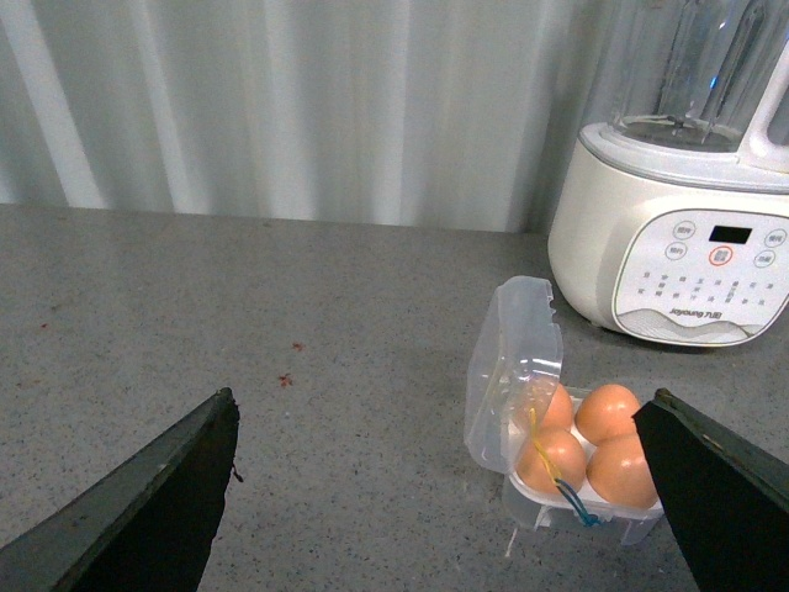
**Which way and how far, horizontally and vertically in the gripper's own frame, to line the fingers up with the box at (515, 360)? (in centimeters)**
Go 5.4 centimeters right and 8.1 centimeters down.

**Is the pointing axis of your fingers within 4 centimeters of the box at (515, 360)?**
no

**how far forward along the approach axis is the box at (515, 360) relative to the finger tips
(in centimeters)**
12.5 centimeters from the fingertips.

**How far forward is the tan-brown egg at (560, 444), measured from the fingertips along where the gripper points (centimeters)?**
That'd be 13.1 centimeters.

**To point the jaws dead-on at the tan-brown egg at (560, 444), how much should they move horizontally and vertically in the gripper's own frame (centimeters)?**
Move 9.0 centimeters right and 14.7 centimeters down.

